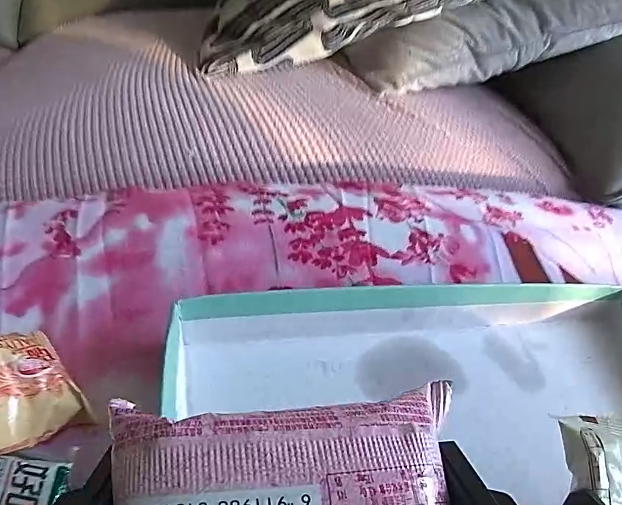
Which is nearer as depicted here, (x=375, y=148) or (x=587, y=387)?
(x=587, y=387)

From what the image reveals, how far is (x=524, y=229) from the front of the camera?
0.320 metres

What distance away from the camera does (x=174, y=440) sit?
0.280 ft

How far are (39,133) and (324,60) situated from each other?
0.290 metres

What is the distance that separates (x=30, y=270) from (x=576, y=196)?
1.654 ft

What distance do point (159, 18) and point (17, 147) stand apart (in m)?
0.386

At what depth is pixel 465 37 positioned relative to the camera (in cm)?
42.2

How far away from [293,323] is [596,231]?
308 millimetres

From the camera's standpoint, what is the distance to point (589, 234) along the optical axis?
34.4cm

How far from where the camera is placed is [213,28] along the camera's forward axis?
0.425 metres

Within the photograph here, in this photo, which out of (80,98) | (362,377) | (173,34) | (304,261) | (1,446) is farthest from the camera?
(173,34)

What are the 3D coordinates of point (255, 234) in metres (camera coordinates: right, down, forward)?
(-0.032, -0.011, 0.265)

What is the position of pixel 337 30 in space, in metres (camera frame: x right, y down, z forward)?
(0.028, -0.217, 0.399)

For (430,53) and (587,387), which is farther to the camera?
(430,53)

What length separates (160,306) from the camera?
21.8 cm

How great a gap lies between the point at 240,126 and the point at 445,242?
7.44 inches

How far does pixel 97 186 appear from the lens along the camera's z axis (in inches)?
11.77

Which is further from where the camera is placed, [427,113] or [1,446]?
[427,113]

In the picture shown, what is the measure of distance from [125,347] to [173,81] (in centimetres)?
28.7

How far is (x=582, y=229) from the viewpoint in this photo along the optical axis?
346 millimetres

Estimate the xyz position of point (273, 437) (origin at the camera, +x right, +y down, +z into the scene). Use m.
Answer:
(-0.008, 0.039, 0.089)

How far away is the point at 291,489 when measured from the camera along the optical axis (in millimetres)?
81

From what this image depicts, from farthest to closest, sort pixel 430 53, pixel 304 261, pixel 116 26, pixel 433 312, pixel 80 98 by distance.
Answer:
pixel 116 26 → pixel 430 53 → pixel 80 98 → pixel 304 261 → pixel 433 312
